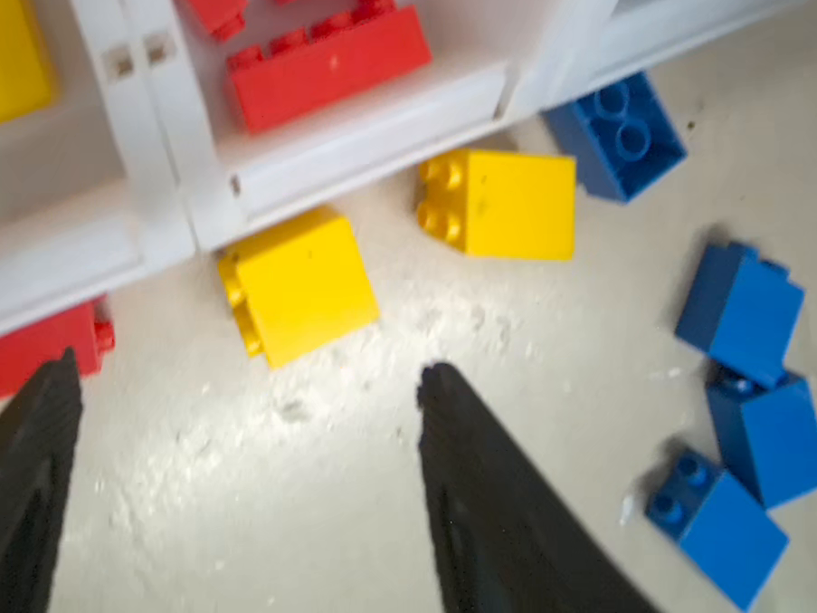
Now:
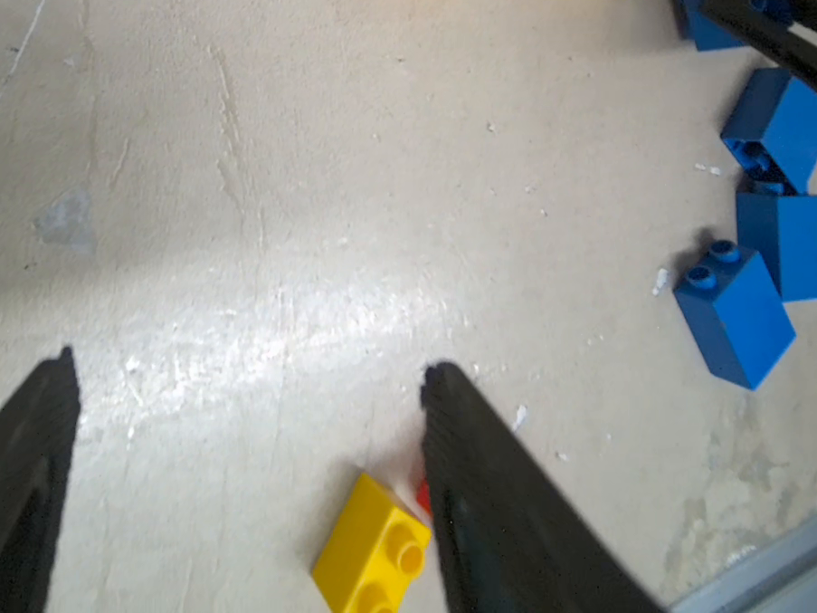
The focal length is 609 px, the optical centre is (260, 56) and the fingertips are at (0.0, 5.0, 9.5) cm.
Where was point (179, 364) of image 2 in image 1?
out of view
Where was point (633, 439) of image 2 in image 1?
out of view
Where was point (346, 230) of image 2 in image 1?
[269, 583]
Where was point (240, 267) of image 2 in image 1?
out of view
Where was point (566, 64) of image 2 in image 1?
[477, 333]
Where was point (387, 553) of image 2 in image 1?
out of view
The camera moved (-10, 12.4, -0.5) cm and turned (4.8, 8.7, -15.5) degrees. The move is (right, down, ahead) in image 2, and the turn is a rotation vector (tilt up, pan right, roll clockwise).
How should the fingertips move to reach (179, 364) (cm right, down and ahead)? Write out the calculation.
In image 1: out of view, so can't triangulate
Estimated depth ≈ 17.2 cm
Right of the camera ≈ -2.3 cm
Down from the camera ≈ 8.2 cm
From the fingertips = (right, down, depth) − fingertips = (-2.3, 8.2, 17.2) − (0.0, 5.0, 9.5) = (-2.3, 3.2, 7.7) cm
Between the fingers? no
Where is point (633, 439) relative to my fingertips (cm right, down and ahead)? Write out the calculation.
In image 1: out of view, so can't triangulate
Estimated depth ≈ 22.2 cm
Right of the camera ≈ 13.7 cm
Down from the camera ≈ 13.1 cm
From the fingertips = (right, down, depth) − fingertips = (13.7, 13.1, 22.2) − (0.0, 5.0, 9.5) = (13.7, 8.1, 12.7) cm
Between the fingers? no
